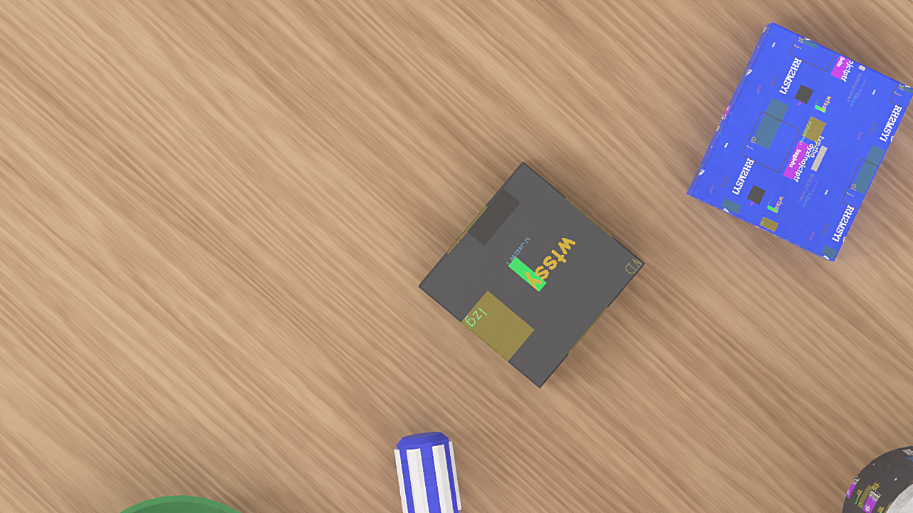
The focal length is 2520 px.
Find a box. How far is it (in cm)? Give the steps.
Position in the image: (800, 141)
Endpoints: (760, 228), (841, 54)
Size in the image = √((841 − 760)² + (228 − 54)²) = 192 px
Real size ≈ 9.2 cm
Distance = focal length × real size / size in the image = 2520 × 9.2 / 192 = 120.8 cm
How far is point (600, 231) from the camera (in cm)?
121.2
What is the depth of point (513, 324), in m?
1.214
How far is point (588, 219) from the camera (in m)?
1.212
